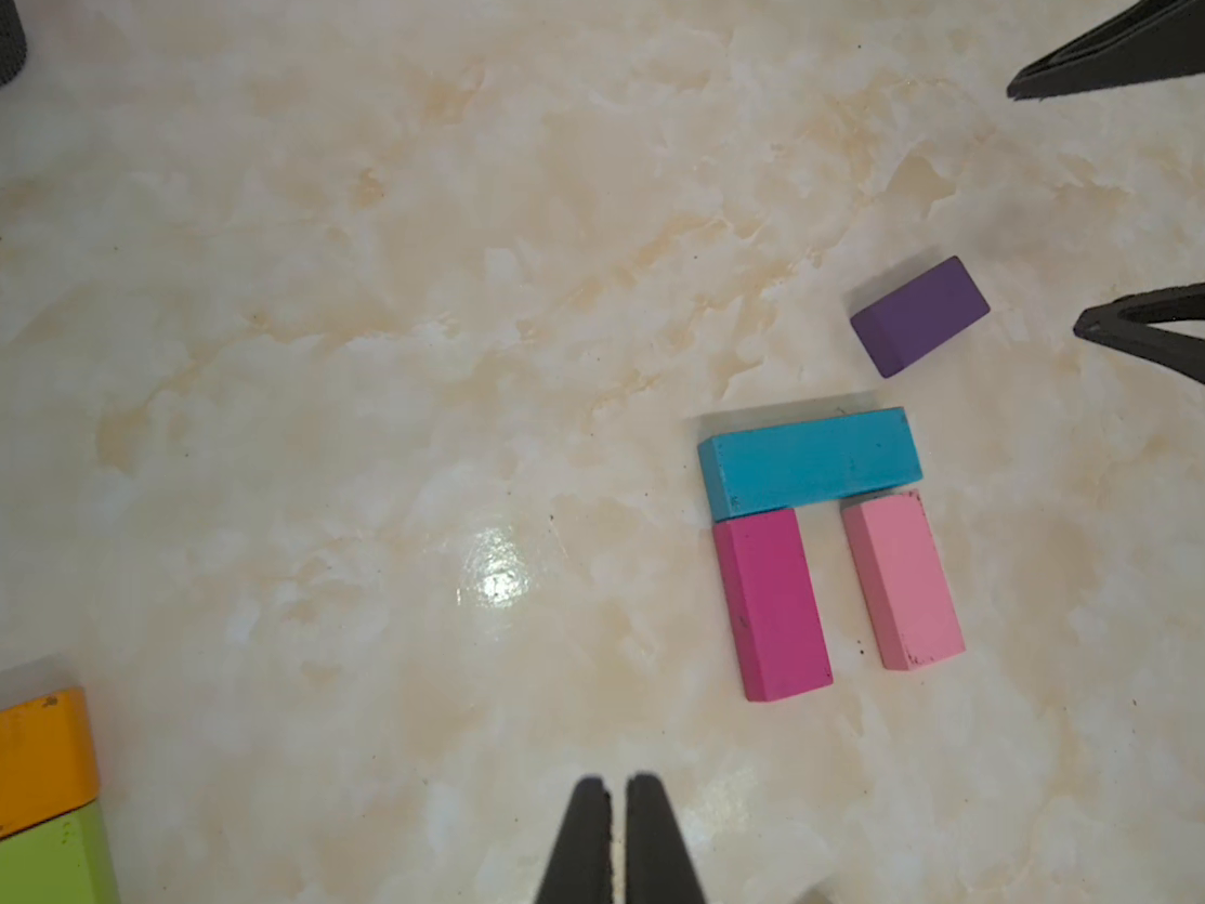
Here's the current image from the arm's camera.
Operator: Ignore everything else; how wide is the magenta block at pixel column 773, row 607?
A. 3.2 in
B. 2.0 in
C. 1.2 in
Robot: C
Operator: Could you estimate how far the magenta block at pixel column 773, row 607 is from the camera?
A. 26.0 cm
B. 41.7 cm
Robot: A
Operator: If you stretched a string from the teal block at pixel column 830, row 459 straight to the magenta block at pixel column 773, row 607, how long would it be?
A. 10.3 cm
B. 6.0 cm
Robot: B
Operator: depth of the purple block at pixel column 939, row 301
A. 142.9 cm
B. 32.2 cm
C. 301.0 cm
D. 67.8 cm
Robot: B
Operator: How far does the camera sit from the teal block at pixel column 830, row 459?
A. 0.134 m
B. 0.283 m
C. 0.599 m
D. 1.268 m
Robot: B
